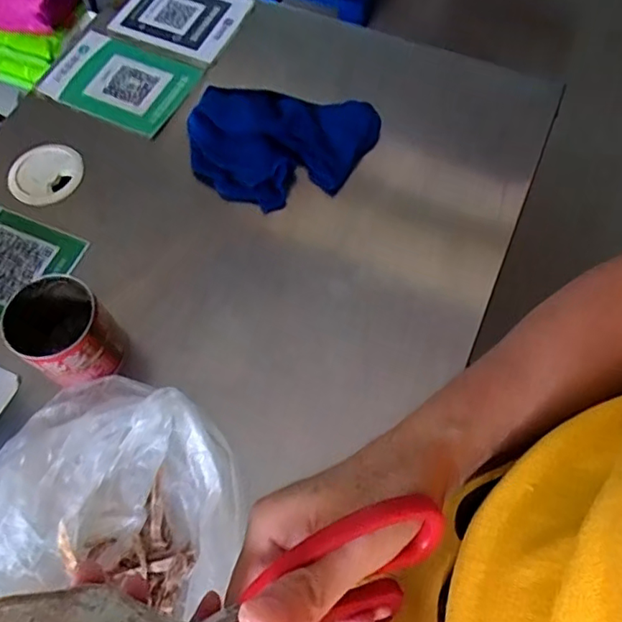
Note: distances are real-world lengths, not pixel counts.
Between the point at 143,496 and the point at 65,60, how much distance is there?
47.6 cm

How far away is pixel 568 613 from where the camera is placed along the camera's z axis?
7.23 inches

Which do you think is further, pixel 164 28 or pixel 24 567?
pixel 164 28

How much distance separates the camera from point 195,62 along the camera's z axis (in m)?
0.59

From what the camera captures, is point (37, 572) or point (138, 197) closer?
point (37, 572)

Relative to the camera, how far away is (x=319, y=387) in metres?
0.44

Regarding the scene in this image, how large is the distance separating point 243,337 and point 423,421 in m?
0.23

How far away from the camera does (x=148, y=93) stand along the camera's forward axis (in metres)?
0.57

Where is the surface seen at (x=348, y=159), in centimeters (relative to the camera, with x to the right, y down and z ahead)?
(3.5, -13.9, 51.5)

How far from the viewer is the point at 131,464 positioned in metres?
0.39

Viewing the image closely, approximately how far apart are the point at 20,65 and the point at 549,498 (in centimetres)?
179.9

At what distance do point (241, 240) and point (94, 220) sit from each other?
13.9 cm

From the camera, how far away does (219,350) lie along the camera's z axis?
448 millimetres

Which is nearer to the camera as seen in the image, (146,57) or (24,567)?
(24,567)

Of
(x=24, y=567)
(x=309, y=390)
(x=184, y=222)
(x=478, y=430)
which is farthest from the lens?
(x=184, y=222)

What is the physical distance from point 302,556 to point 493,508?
97 mm

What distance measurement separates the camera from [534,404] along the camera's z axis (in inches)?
11.02

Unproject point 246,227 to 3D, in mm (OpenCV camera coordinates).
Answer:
(-57, -75, 497)

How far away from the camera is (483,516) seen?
0.25 m

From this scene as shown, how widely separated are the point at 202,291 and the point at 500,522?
312 mm

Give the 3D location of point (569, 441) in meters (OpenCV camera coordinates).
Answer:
(0.118, 0.060, 0.256)

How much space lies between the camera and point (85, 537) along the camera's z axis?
373 millimetres

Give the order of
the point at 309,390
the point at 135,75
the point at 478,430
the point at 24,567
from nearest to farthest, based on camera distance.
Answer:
the point at 478,430, the point at 24,567, the point at 309,390, the point at 135,75
